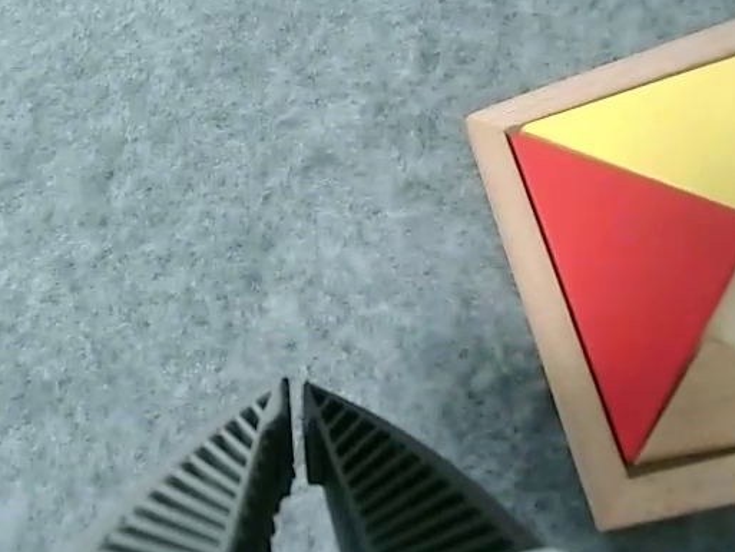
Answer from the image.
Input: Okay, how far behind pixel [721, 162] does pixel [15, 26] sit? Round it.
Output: 13 cm
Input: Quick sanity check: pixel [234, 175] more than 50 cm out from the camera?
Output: no
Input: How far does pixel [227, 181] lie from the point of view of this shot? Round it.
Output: 22 cm
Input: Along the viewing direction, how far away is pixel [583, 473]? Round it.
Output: 15 cm
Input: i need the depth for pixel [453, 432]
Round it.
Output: 16 cm
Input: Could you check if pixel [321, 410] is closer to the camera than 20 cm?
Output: yes
